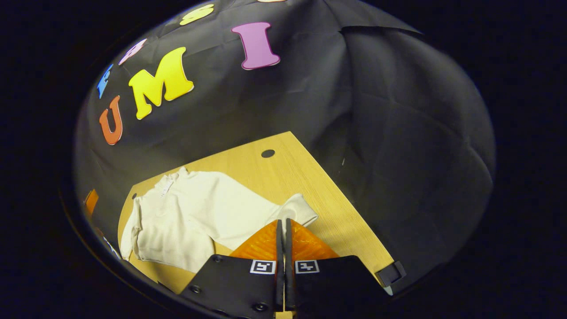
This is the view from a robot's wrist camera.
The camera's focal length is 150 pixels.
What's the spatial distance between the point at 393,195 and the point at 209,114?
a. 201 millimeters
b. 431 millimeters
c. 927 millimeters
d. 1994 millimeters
c.
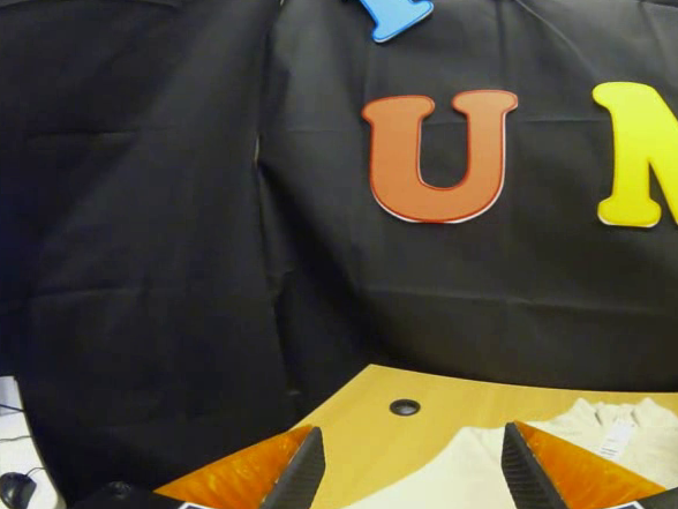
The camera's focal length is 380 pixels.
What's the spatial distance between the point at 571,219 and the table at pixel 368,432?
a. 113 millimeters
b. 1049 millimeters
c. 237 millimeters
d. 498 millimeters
d.
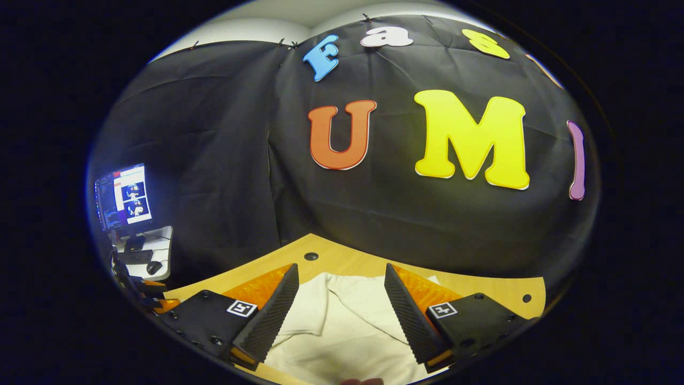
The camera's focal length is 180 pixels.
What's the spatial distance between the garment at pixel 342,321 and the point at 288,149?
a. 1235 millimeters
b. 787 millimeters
b.
